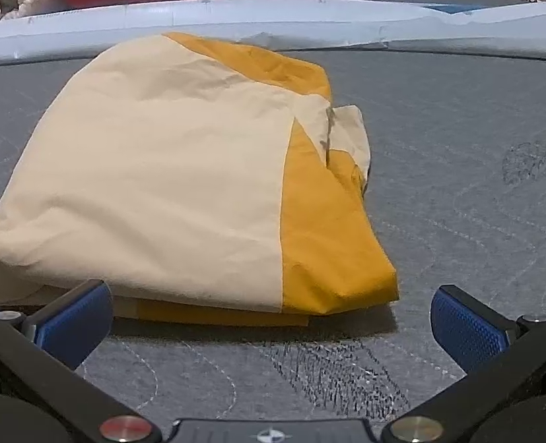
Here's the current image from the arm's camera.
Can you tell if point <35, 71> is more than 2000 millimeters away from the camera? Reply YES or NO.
NO

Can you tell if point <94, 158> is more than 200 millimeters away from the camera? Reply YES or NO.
YES

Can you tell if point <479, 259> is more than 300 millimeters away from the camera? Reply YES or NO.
YES

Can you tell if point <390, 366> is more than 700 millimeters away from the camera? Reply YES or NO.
NO

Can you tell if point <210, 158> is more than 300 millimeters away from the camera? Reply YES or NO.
YES

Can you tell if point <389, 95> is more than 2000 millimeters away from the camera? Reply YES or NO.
NO

